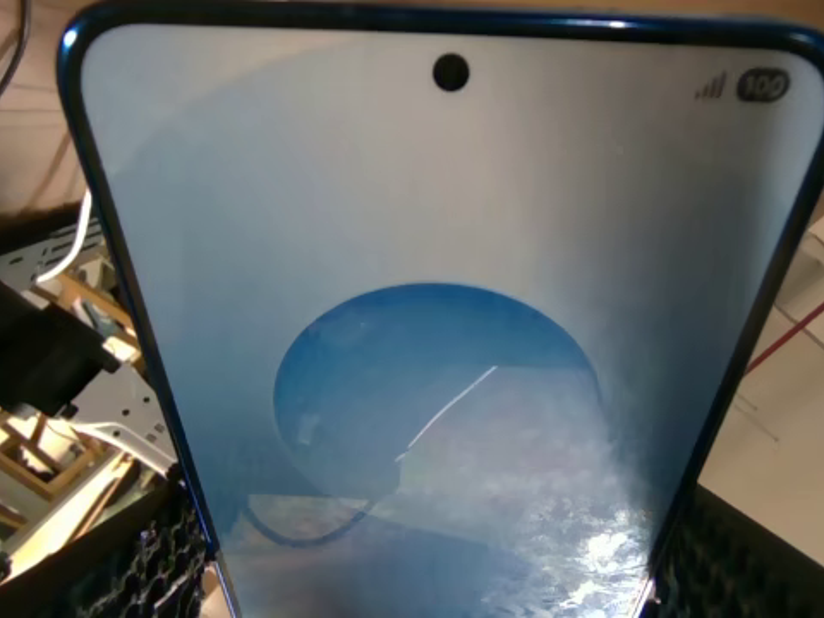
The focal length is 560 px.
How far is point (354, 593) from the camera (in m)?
0.10
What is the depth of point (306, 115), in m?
0.06
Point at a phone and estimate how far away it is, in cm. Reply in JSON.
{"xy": [454, 208], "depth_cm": 6.8}
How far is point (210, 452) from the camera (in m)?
0.09
